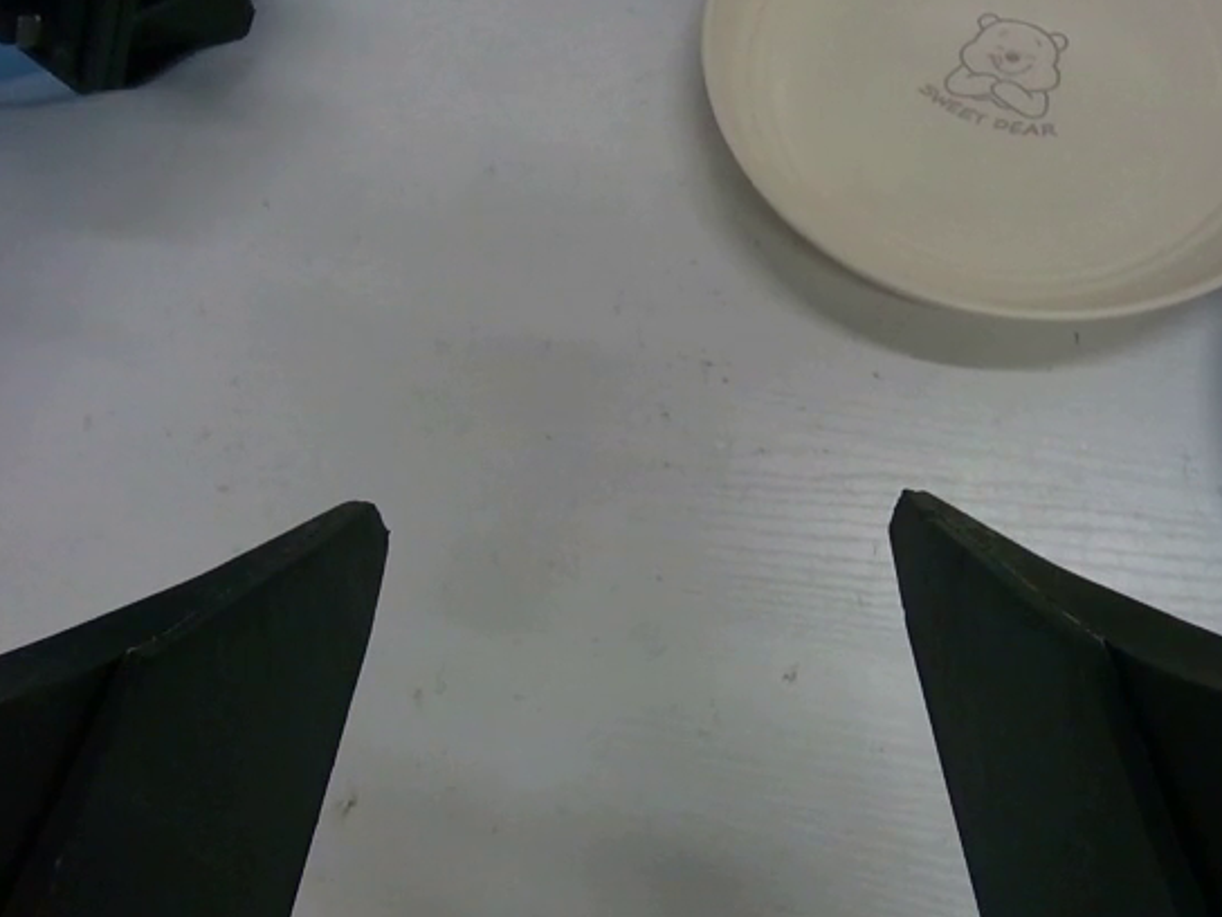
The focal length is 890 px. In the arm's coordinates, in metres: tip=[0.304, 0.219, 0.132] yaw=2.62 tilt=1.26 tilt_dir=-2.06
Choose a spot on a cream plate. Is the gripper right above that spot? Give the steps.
Cream plate: at (1045, 70)
Where the gripper would land: (696, 615)
Error right in the image: about 0.121 m
Error up in the image: about 0.171 m
Image right, in the arm's axes = (cos(yaw), sin(yaw)) = (cos(2.62), sin(2.62)) = (-0.867, 0.498)
Image up, in the arm's axes = (-sin(yaw), cos(yaw)) = (-0.498, -0.867)
Move = error right * image right + error up * image up = 0.121 * (-0.867, 0.498) + 0.171 * (-0.498, -0.867) = (-0.190, -0.088) m
New position = tip + move = (0.304, 0.219) + (-0.190, -0.088) = (0.114, 0.131) m
Length of the move = sqrt((-0.190)^2 + (-0.088)^2) = 0.209 m
Lined up (within 0.02 m)? 0.209 >= 0.02, so no
